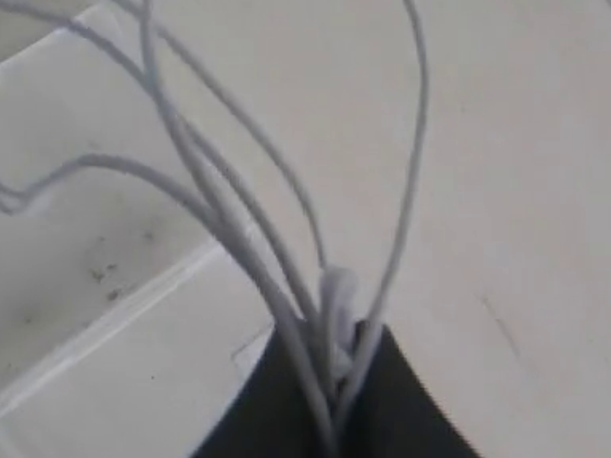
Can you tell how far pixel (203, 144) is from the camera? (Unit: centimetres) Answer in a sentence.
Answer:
The z-distance from the camera to pixel (203, 144) is 29.4 centimeters.
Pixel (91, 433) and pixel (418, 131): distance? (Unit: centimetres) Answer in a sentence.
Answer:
A string stretched from pixel (91, 433) to pixel (418, 131) would measure 16.7 centimeters.
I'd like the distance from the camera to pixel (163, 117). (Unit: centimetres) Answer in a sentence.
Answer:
The depth at pixel (163, 117) is 29.1 centimeters.
